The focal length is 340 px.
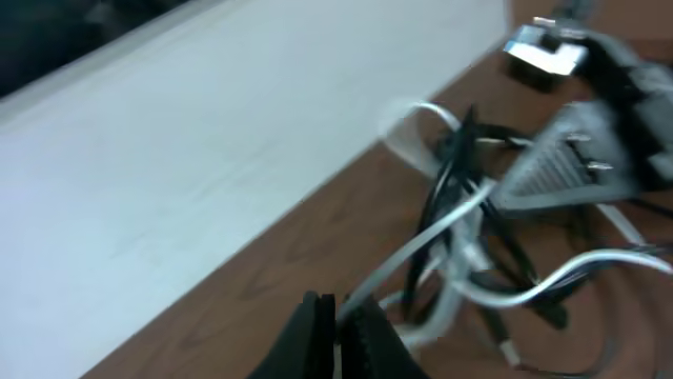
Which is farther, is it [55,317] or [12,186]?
[55,317]

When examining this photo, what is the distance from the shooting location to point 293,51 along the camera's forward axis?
1.873 feet

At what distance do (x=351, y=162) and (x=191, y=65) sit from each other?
0.355 meters

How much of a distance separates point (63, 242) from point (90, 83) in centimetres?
22.4

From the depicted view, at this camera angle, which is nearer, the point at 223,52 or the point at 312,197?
the point at 223,52

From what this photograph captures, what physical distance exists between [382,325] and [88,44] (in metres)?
0.559

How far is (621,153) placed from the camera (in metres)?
0.190

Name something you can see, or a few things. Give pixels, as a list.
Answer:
- thin white cable [419, 241]

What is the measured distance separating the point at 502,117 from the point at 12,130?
754 mm

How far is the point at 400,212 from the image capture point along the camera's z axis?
22.59 inches

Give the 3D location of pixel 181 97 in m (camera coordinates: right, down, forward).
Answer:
(-0.230, -0.135, 0.496)

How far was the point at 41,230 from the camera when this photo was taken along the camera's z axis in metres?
0.451

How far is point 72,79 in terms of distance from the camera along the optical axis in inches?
16.77

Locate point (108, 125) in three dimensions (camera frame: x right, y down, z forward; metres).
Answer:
(-0.311, -0.087, 0.456)

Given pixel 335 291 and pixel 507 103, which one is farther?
pixel 507 103

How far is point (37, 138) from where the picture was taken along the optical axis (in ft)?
1.371

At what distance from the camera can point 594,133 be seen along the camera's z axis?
0.196 meters

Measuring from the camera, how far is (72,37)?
17.51 inches
